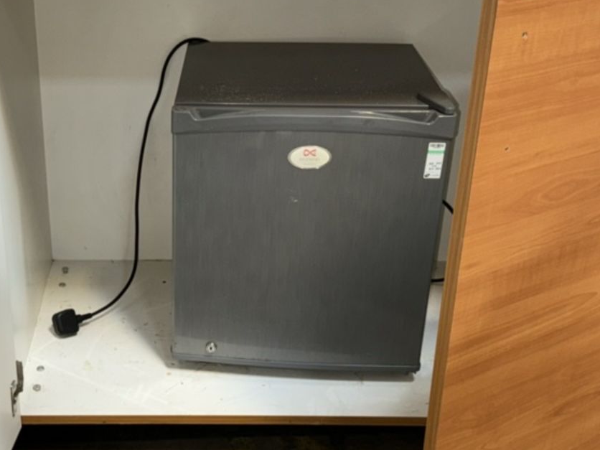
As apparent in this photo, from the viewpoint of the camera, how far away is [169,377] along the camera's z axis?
1351 millimetres

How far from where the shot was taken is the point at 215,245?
4.19 ft

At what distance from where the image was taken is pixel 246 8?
1.52 meters

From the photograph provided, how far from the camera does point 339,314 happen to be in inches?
52.8

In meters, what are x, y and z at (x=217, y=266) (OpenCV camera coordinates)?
(-0.12, 0.06, 1.29)

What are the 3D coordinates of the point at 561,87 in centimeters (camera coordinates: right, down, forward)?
(24, -13, 90)

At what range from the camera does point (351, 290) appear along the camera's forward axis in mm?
1323

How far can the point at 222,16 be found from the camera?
152cm

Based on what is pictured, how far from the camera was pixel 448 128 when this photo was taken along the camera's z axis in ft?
3.97

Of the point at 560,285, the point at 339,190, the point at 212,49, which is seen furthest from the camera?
the point at 212,49

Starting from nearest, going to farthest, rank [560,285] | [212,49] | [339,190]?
[560,285] < [339,190] < [212,49]

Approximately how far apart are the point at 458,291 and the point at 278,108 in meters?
0.40

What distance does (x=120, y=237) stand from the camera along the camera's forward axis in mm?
1674

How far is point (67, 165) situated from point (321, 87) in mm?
566

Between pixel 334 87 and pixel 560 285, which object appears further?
pixel 334 87

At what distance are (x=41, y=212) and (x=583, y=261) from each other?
2.95ft

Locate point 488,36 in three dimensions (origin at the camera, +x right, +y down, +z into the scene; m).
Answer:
(0.16, -0.16, 0.80)

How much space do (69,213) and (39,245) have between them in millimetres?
156

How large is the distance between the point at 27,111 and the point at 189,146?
0.35 metres

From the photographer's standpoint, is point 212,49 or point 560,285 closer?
point 560,285

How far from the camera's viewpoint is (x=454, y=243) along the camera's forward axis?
901 mm

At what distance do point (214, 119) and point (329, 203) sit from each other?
0.66 feet

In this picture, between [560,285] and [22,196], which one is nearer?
[560,285]
